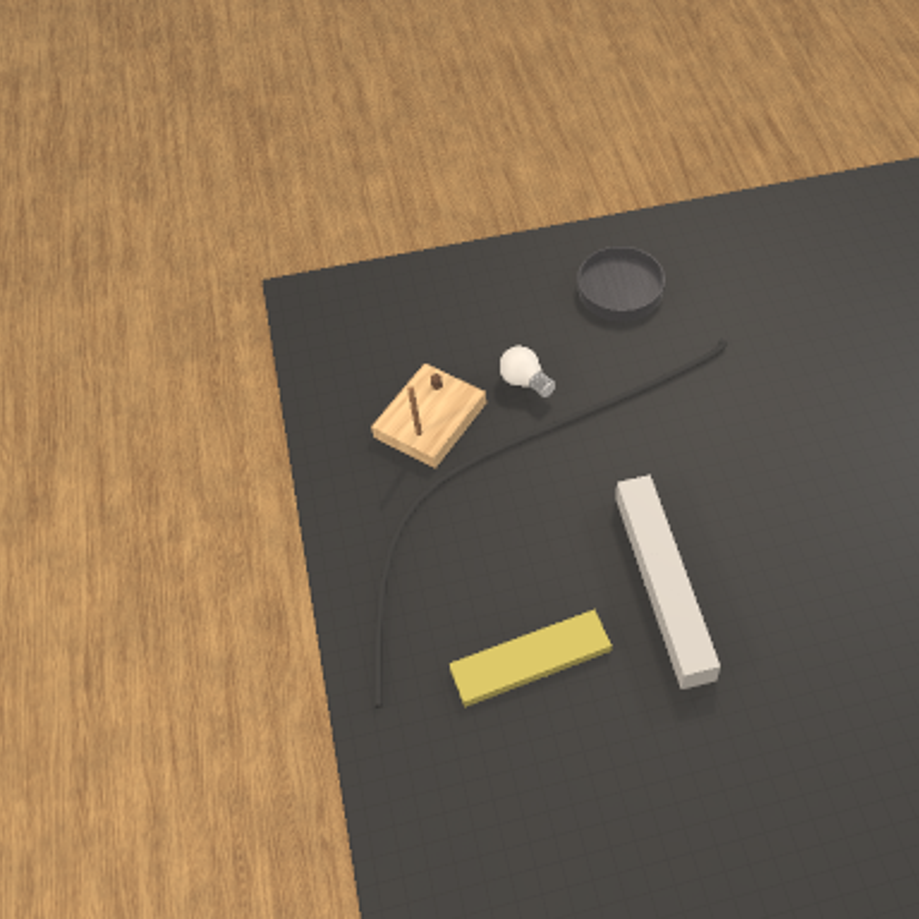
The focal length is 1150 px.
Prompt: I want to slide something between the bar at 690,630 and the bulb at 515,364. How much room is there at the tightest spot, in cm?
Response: about 9.5 centimetres

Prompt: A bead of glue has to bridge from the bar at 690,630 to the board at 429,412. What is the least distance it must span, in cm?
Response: about 12.2 centimetres

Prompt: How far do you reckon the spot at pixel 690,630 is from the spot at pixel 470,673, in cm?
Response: about 14.0 centimetres

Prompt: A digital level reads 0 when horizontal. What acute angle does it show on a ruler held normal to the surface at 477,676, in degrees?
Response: about 90°

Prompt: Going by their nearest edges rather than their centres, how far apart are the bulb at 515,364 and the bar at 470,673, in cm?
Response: about 17.2 centimetres

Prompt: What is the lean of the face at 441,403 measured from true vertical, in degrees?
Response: about 90°

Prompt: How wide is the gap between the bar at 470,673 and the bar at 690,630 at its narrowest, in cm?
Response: about 3.5 centimetres

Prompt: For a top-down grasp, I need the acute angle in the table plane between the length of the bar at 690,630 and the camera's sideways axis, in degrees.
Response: about 78°

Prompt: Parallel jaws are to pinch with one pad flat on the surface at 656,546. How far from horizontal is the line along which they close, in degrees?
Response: about 89°

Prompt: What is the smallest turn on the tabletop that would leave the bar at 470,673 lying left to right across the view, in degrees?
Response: about 19°

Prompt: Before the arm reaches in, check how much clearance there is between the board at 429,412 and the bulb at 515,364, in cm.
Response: about 1.9 centimetres

